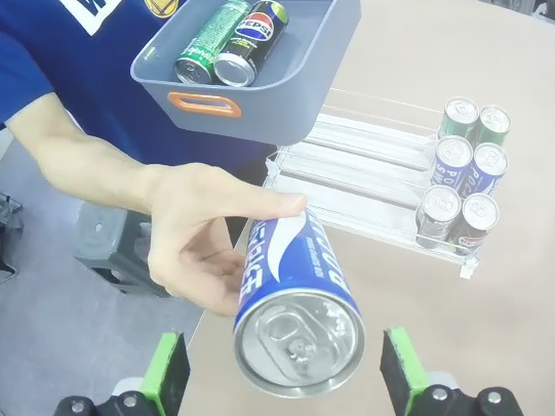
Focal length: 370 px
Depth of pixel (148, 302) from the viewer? 62.2 inches
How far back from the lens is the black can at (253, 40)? 15.1 inches
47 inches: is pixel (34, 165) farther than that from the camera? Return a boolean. true
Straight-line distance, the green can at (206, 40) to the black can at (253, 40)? 2.2 inches
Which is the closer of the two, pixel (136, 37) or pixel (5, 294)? pixel (136, 37)
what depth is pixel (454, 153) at 17.9 inches
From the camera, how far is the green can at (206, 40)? 15.5 inches
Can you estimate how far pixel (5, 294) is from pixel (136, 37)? 82.6 inches
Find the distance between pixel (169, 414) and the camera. 4.1 inches
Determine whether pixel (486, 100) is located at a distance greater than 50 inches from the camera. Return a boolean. false
